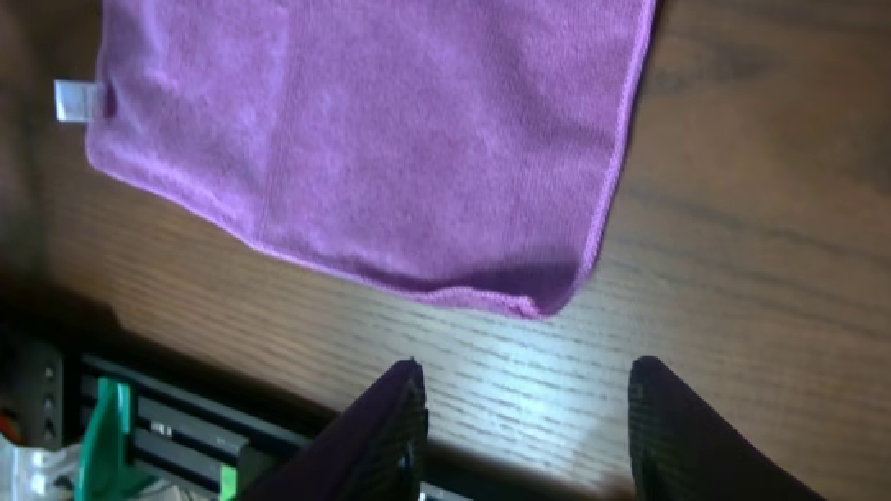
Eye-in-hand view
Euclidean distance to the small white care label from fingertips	31.7 centimetres.
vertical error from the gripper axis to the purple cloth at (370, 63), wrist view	Up 2.7 centimetres.
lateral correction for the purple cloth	Left 7.2 centimetres.
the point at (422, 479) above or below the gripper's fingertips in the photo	Below.
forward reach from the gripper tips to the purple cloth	18.3 centimetres.
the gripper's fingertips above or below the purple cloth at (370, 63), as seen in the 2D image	Below.
